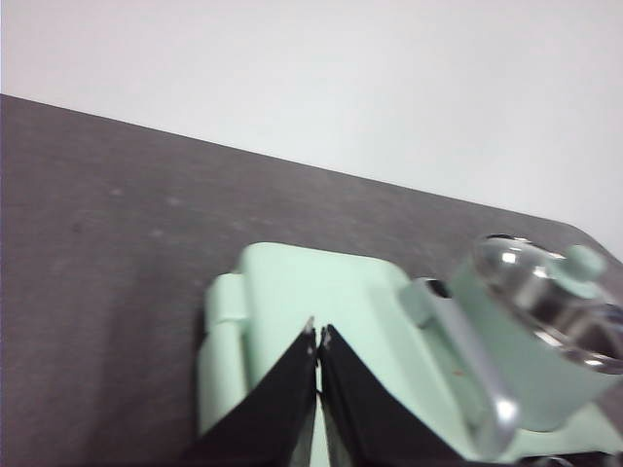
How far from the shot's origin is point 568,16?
741mm

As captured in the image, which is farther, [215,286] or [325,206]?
[325,206]

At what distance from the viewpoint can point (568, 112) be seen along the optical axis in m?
0.865

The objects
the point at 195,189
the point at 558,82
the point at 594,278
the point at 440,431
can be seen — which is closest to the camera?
the point at 440,431

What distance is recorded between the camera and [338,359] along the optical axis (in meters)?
0.099

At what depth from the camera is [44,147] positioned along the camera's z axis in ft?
1.733

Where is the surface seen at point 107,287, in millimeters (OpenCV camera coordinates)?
(-187, 47, 393)

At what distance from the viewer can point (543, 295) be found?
0.391 metres

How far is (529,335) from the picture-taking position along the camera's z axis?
0.330 m

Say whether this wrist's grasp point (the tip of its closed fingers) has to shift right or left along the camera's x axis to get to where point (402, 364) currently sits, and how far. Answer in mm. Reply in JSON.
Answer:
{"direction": "right", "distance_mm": 60}

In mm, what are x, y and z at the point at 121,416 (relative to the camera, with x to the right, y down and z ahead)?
(-137, 127, 307)

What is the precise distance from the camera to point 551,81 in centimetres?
81.0

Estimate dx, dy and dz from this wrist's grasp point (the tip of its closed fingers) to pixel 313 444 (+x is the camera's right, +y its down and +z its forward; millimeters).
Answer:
(-4, 89, 126)

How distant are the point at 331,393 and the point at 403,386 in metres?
0.225

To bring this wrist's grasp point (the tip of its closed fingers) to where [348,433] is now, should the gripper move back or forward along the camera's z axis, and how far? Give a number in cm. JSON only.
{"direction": "back", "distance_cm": 4.6}

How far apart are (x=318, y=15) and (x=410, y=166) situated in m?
0.329

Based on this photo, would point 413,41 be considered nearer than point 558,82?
Yes

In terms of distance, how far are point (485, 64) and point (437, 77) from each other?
0.285ft

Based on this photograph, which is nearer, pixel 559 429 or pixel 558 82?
pixel 559 429

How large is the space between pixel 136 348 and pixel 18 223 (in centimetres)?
18.0

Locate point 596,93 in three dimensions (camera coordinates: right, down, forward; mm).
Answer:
(533, -270, 852)

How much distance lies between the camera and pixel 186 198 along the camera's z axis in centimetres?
55.1

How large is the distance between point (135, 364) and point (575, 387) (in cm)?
33.7

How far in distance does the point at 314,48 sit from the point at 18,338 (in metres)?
0.536

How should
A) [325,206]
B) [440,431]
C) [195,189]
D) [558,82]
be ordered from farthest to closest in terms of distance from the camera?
[558,82] > [325,206] > [195,189] > [440,431]

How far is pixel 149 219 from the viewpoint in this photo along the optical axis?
0.491m

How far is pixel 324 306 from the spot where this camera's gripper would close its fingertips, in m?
0.224
